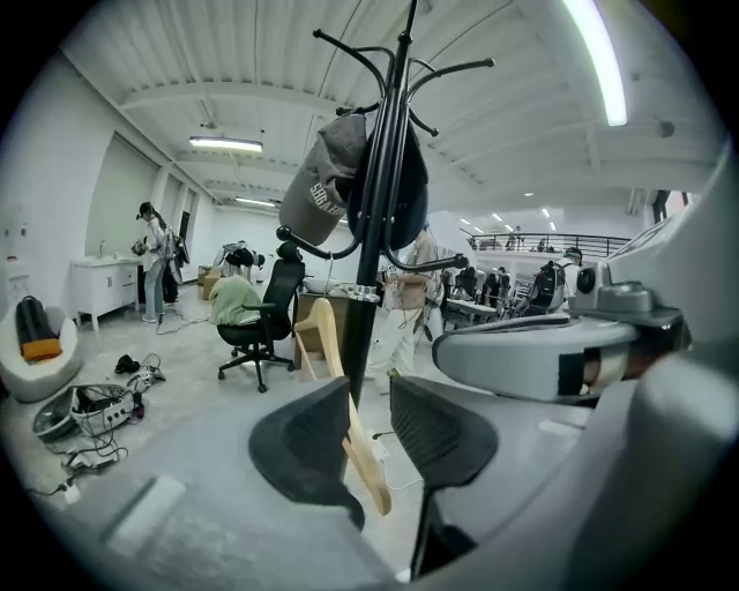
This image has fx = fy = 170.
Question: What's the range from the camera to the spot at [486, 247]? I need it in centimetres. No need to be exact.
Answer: Depth: 448 centimetres.

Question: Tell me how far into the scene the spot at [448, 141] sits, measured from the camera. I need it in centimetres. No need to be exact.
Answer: Depth: 180 centimetres.

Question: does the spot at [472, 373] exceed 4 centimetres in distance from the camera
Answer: yes

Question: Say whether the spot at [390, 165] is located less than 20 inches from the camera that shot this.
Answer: yes

